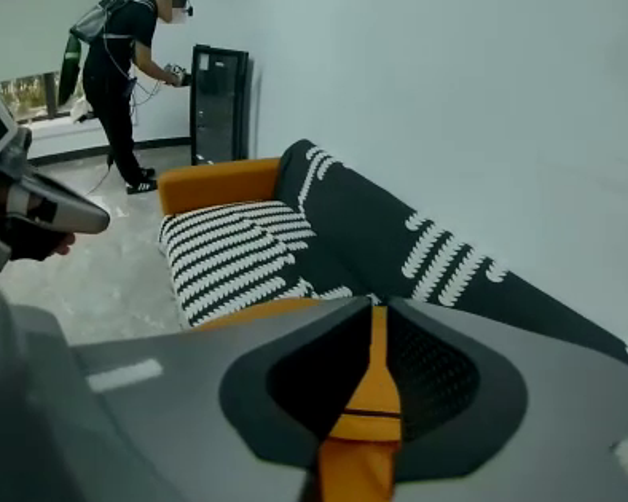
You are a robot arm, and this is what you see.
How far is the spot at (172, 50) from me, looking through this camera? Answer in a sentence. I'd say 1764 millimetres.
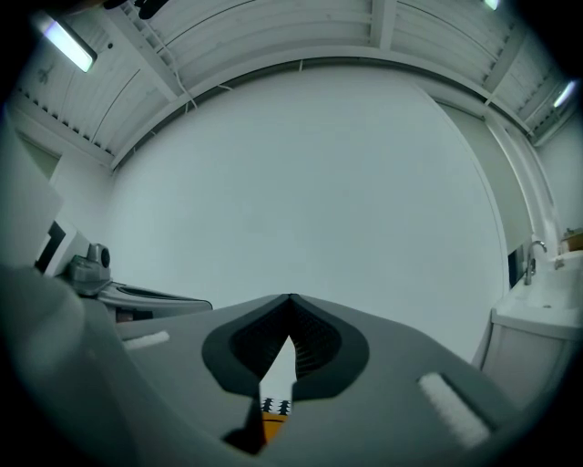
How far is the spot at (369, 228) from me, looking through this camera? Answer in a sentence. I'd say 433 millimetres.
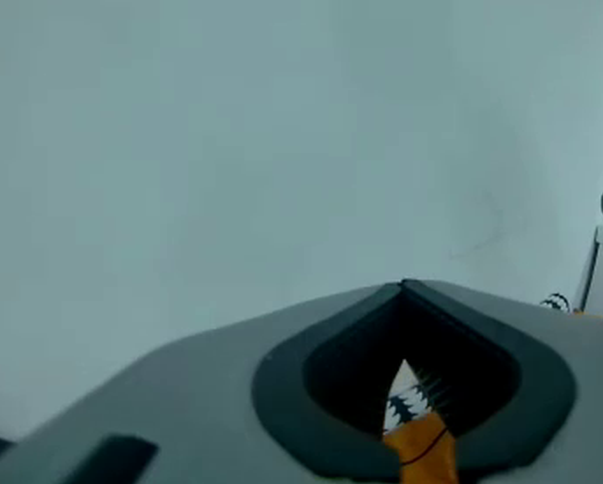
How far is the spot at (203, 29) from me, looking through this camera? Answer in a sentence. I'd say 252 millimetres.
